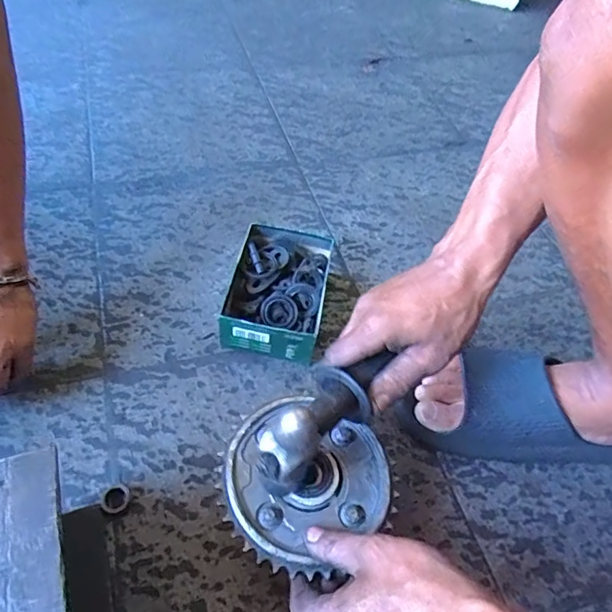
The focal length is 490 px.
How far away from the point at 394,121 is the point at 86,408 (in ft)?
2.17

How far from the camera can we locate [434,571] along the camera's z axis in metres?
0.30

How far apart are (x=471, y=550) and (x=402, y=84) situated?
0.79m

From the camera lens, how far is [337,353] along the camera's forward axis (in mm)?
370

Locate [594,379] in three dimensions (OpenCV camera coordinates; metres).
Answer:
(0.253, 0.064, 0.453)

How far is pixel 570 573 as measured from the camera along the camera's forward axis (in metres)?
0.44

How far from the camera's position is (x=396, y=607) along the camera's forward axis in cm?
29.6

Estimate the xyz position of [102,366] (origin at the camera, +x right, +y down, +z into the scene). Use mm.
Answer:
(-210, 62, 491)

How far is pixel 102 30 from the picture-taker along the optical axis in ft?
2.90

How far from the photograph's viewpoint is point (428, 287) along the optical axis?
36.7 centimetres

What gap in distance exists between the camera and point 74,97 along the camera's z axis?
763 mm

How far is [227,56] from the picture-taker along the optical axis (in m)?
0.89

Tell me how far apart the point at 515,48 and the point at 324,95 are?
473 millimetres

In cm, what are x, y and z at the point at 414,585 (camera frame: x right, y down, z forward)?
(6.3, 16.5, 30.0)

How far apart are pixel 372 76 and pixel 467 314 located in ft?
2.33

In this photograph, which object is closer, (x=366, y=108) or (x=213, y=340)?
(x=213, y=340)

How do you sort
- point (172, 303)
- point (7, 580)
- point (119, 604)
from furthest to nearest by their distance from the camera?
point (172, 303)
point (119, 604)
point (7, 580)

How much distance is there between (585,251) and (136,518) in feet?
1.30

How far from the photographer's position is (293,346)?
501mm

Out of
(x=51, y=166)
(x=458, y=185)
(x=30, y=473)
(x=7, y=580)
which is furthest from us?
(x=458, y=185)

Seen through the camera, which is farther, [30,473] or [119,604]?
[119,604]

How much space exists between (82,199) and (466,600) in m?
0.60

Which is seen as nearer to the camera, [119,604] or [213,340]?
[119,604]
